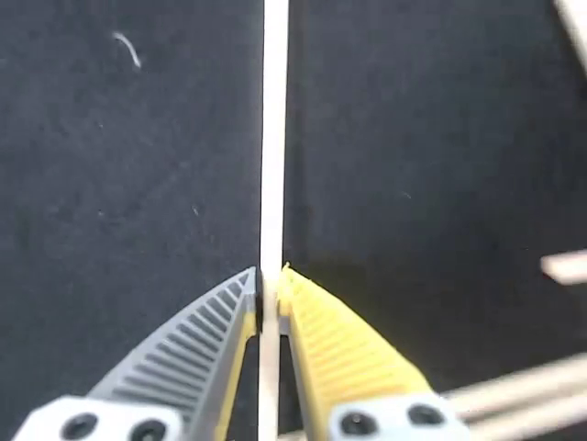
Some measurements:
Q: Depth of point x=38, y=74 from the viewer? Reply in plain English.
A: 11.7 cm.
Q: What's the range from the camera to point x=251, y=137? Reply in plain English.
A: Roughly 12.1 cm.
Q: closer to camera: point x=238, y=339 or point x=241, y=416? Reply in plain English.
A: That would be point x=238, y=339.
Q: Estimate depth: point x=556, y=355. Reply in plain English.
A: It's roughly 13.1 cm from the lens.
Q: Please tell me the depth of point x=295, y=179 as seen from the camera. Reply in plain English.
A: Roughly 12.2 cm.
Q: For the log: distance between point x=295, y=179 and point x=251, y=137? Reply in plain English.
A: They're about 1.8 cm apart.
